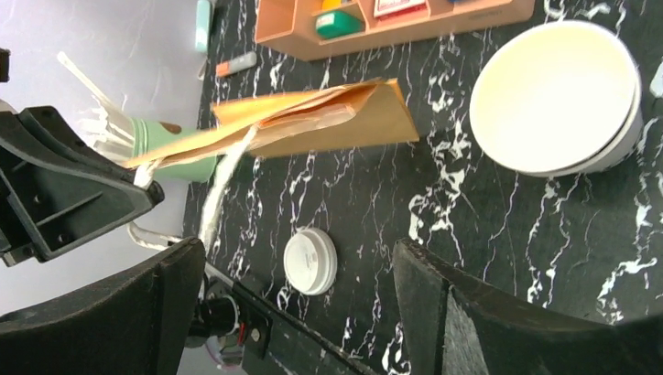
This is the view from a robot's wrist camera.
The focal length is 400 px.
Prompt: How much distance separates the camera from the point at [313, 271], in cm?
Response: 52.1 centimetres

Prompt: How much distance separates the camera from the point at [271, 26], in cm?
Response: 55.2 centimetres

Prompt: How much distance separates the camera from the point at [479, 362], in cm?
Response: 7.4 centimetres

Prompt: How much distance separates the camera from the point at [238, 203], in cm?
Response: 70.2 centimetres

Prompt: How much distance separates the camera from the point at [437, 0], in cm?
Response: 40.5 centimetres

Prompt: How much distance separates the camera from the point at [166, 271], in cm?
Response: 10.9 centimetres

